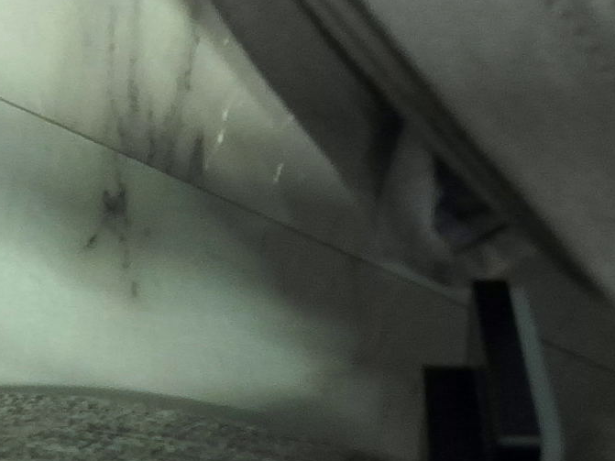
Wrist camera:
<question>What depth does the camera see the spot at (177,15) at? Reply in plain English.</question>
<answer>The spot at (177,15) lies at roughly 0.183 metres from the camera.</answer>
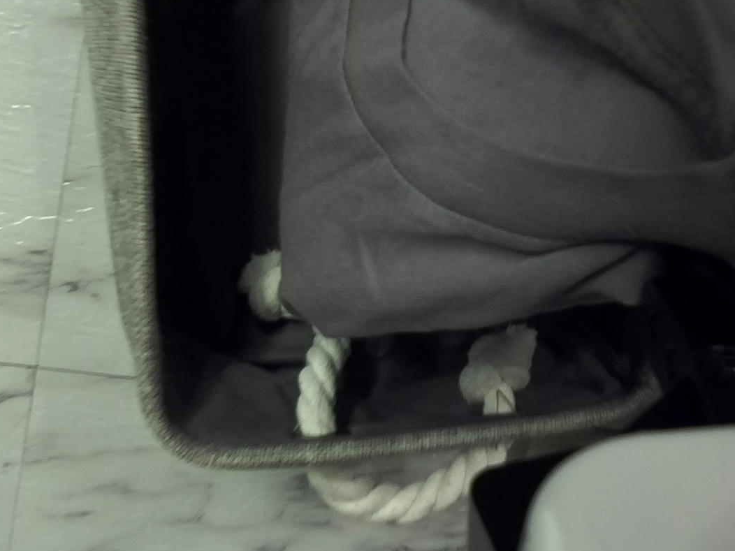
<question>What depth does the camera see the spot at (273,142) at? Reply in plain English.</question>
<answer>The spot at (273,142) lies at roughly 0.330 metres from the camera.</answer>
